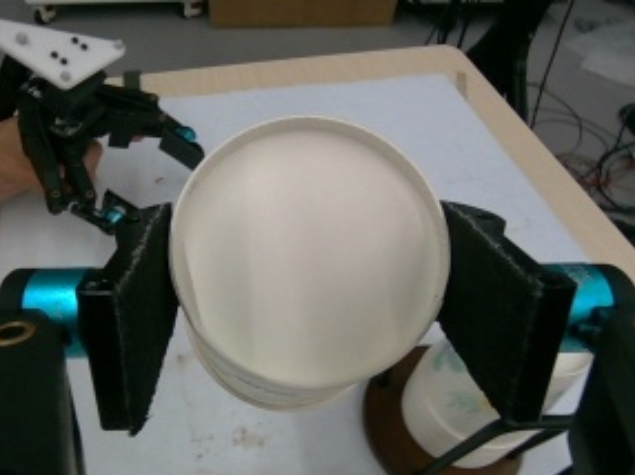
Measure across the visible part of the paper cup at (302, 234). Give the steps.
Physical size ≈ 5.8 cm
Edge pixels: (265, 122), (352, 383)
Apparent size = √((352 − 265)² + (383 − 122)²) = 275 px
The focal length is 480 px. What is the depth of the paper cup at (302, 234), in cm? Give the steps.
Depth = focal length × physical size ÷ apparent size = 480 × 5.8 ÷ 275 = 10.1 cm
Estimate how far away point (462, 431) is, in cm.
26.7
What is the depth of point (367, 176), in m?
0.109
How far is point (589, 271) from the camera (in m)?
0.084
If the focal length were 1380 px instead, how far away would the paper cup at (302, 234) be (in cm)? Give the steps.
Depth = focal length × physical size ÷ apparent size = 1380 × 5.8 ÷ 275 = 29.1 cm
